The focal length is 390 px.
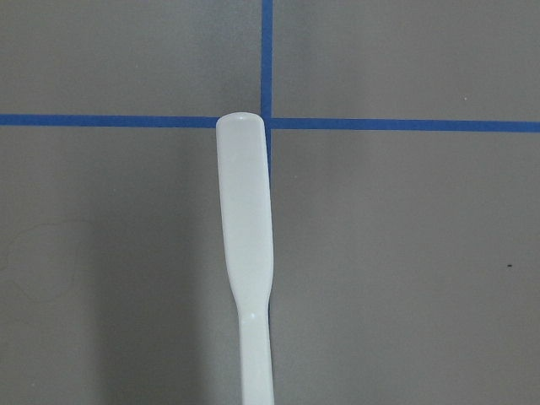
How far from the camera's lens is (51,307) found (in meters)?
0.346

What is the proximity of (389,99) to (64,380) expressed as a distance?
15.20 inches

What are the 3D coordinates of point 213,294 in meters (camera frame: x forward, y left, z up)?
(0.352, 0.052, -0.085)

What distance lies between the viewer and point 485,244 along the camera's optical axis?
0.362 meters

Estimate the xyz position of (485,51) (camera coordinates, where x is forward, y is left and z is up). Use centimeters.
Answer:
(36.1, -19.9, 13.9)

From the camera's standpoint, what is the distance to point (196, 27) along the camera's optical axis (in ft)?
1.145

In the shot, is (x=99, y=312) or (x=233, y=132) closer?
(x=233, y=132)

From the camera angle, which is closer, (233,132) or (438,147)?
(233,132)

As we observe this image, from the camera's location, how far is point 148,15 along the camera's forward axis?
0.347 m

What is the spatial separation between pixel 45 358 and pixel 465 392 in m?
0.383

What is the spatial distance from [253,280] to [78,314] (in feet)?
0.560

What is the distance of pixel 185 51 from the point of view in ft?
1.145

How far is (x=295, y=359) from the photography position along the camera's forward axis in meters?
0.355

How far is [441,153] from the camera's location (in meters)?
0.360

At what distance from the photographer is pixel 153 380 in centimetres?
35.0

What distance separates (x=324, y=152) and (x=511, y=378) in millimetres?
275

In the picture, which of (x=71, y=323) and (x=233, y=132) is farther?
(x=71, y=323)

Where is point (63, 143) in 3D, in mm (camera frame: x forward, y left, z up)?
(345, 184, 51)

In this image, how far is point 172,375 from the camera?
351mm

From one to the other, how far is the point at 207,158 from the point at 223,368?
190 millimetres

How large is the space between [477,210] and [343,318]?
0.522 feet
